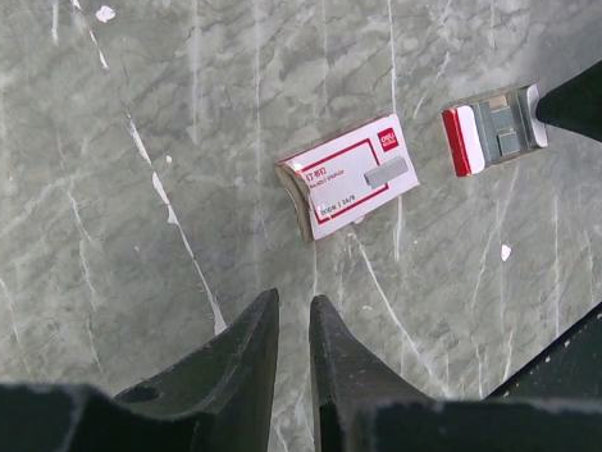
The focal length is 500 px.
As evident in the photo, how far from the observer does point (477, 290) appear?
11.36 inches

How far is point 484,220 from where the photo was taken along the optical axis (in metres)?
0.292

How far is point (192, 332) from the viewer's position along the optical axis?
215mm

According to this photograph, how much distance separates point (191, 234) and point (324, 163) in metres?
0.068

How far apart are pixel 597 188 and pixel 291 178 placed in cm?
23.5

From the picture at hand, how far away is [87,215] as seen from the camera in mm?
198

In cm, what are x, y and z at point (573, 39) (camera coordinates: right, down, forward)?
(18.0, -12.4, 32.9)

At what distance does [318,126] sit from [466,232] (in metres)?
0.109

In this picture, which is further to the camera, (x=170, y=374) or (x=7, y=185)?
(x=7, y=185)

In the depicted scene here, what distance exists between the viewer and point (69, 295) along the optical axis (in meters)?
0.195

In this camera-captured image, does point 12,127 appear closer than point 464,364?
Yes

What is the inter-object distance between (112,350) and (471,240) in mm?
199

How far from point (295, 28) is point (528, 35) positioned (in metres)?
0.162

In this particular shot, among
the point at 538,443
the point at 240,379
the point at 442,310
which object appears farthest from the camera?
the point at 442,310

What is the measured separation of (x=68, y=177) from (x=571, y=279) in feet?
1.002

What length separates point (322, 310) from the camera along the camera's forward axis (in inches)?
5.07

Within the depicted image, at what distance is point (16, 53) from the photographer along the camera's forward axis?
0.617ft

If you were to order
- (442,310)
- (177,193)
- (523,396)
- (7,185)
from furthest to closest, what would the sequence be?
(523,396), (442,310), (177,193), (7,185)

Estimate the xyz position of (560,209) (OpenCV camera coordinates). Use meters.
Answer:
(0.169, -0.011, 0.322)

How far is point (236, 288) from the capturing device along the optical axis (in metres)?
0.224

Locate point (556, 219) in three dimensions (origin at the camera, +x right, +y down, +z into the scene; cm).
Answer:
(16.6, -0.4, 32.0)

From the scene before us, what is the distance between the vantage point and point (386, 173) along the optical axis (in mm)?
246

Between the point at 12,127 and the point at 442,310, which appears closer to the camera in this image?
the point at 12,127
